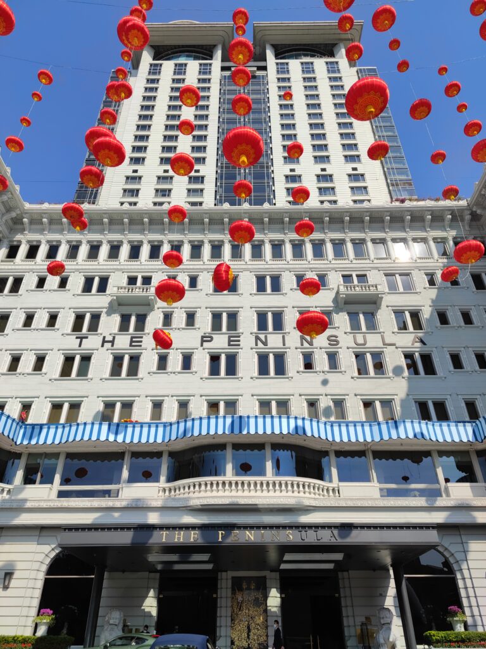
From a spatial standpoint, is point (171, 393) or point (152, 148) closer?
point (171, 393)

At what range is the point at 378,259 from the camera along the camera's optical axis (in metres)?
32.9

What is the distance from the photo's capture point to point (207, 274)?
105ft

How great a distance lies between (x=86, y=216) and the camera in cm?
3397

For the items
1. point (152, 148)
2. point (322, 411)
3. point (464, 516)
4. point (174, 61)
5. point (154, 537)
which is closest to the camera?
point (154, 537)

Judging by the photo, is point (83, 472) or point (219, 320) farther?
point (219, 320)

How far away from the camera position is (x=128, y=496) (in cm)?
2248

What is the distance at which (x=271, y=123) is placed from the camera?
62.8 meters

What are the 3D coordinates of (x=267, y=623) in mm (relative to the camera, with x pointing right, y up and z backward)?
(1153, -13761, -21203)

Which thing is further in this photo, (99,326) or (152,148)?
(152,148)

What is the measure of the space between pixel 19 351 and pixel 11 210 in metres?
11.2

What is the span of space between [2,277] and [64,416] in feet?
40.4

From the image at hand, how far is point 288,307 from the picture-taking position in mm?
30531

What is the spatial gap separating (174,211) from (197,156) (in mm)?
39261

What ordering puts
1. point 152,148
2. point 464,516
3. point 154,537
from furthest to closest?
point 152,148 → point 464,516 → point 154,537

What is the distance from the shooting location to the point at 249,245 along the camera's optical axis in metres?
33.8

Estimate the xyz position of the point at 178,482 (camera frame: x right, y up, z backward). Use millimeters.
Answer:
(-3166, -7706, -22438)

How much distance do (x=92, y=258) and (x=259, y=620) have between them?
81.6ft

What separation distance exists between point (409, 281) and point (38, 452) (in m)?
25.6

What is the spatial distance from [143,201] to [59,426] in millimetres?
34222

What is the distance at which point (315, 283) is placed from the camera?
23766 mm

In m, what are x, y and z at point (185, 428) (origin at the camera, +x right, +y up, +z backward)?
(-2.91, -5.20, -23.12)

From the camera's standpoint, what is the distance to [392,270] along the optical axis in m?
32.3
